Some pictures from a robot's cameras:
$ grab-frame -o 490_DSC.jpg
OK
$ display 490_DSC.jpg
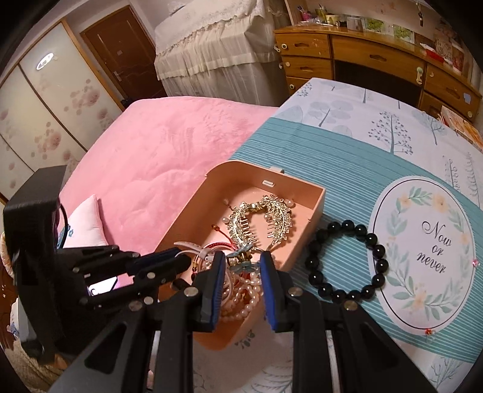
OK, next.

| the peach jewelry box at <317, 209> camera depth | 0.16 meters. |
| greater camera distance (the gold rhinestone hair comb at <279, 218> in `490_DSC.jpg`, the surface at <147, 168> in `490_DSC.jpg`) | The surface at <147, 168> in `490_DSC.jpg`. |
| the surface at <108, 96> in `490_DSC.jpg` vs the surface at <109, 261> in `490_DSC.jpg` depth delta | 1.39 meters. |
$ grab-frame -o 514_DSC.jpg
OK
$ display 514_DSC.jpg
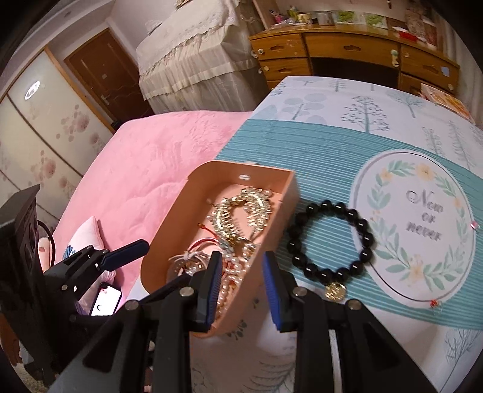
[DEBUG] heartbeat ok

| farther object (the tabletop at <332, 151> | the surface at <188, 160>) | The surface at <188, 160>. |
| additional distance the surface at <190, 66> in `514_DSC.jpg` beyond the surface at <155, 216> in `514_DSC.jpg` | 0.54 meters. |
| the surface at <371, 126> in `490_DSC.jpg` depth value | 0.23 meters. |
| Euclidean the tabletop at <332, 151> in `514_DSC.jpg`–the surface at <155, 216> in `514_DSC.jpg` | 0.47 meters. |
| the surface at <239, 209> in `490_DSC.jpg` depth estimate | 0.22 meters. |
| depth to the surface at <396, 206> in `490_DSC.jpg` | 0.17 meters. |
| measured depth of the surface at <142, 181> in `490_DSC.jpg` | 0.57 meters. |
